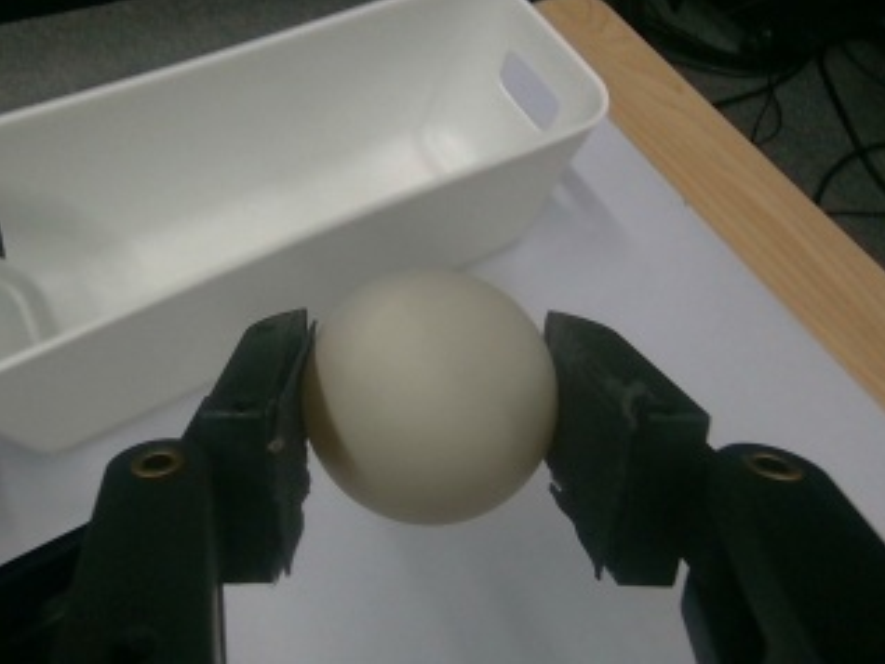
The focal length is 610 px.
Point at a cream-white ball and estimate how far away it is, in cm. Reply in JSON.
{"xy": [428, 375], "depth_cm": 8.4}
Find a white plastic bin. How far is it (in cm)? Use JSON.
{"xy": [341, 154], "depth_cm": 33.2}
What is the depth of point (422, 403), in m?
0.082
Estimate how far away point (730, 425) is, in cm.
29.0
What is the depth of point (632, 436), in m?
0.071
